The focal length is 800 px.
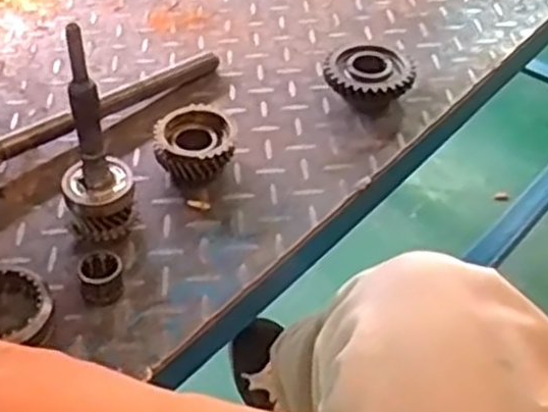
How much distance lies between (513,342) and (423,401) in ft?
0.195

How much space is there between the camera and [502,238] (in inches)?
45.20

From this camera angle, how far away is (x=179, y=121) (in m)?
0.650

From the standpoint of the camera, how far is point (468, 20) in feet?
2.650

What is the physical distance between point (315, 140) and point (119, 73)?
0.205 m

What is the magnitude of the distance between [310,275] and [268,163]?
0.821 m

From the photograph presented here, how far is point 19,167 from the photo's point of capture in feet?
2.162

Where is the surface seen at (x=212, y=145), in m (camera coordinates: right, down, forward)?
(-0.049, -0.048, 0.635)

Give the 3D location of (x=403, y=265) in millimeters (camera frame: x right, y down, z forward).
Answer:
(78, 36, 495)

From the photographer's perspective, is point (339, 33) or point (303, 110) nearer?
point (303, 110)

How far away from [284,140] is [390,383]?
0.922 ft

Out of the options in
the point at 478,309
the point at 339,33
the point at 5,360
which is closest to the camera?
the point at 5,360

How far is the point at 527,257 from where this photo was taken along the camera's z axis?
60.09 inches

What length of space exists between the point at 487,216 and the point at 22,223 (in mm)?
1140

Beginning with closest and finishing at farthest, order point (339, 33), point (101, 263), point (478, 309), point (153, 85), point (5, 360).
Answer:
point (5, 360), point (478, 309), point (101, 263), point (153, 85), point (339, 33)

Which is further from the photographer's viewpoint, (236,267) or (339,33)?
(339,33)

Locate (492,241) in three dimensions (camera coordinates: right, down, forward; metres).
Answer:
(0.303, 0.048, 1.146)

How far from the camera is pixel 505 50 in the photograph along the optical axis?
776mm

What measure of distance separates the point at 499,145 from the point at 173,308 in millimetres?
1273

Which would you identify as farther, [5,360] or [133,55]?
[133,55]

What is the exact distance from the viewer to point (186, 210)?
24.53 inches

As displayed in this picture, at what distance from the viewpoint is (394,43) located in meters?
0.786

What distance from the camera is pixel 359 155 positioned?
66.6 centimetres
